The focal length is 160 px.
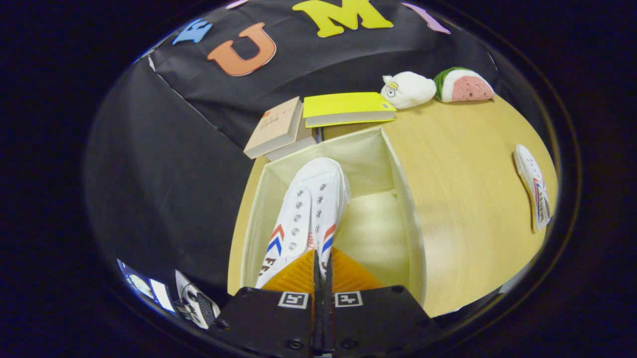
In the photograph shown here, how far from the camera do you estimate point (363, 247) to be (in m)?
0.274

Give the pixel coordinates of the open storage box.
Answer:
(408, 214)

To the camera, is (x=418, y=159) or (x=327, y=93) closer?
(x=418, y=159)

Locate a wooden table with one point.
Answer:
[463, 199]

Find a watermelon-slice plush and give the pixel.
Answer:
(465, 85)

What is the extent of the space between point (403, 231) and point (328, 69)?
0.722 meters

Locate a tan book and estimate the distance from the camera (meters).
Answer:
(275, 127), 0.430 meters

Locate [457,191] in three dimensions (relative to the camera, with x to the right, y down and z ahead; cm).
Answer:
(26.6, 2.0, 23.3)

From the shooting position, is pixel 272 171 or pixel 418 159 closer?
pixel 272 171

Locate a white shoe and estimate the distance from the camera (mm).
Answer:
(308, 209), 150 mm

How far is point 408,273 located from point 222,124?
1076mm

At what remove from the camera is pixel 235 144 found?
0.868m

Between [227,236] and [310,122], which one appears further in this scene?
[227,236]

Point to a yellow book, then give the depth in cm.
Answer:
(346,107), 40.8 cm

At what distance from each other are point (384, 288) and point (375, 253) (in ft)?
0.729

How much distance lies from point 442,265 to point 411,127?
0.399 metres

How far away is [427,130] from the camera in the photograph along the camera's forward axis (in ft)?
1.133

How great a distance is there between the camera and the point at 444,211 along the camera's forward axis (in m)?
0.231

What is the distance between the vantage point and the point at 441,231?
0.707 feet

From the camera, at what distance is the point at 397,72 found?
489mm

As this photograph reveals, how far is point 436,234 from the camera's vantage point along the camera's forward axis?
21.9 cm

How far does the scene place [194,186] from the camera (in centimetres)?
60.6

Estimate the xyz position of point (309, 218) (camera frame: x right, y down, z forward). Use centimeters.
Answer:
(-1.2, 3.8, 14.5)
